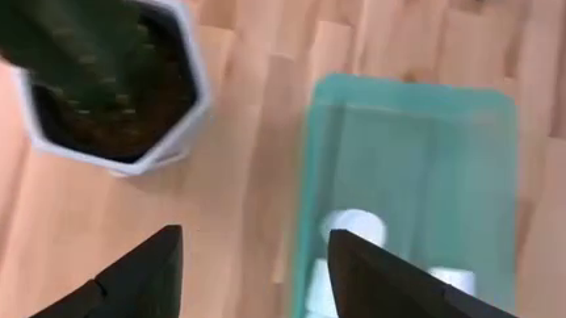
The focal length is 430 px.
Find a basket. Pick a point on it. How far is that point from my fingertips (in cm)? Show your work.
Where the fingertips would meet: at (263, 251), depth ≈ 11.0 cm
Basket: at (411, 146), depth ≈ 44.6 cm
Forward = object depth − fingertip depth = 44.6 − 11.0 = 33.6 cm
Right of the fingertips ≈ 18.8 cm
Down from the fingertips ≈ -5.1 cm
Distance = √(forward² + right² + down²) = √(33.6² + 18.8² + (-5.1)²) = 38.8 cm
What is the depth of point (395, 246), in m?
0.435
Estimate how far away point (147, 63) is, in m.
0.290
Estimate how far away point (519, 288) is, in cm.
43.6
